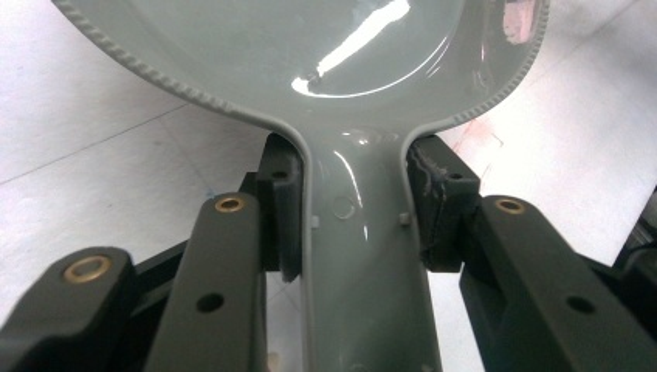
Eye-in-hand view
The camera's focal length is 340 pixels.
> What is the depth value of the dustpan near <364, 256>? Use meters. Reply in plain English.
Its depth is about 0.083 metres.
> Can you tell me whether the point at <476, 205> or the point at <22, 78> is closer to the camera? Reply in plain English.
The point at <476, 205>, by the look of it.
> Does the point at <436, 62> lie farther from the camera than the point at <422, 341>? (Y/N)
Y
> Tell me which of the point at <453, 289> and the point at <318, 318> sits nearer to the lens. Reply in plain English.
Pretty sure it's the point at <318, 318>.
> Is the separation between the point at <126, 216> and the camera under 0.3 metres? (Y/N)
Y
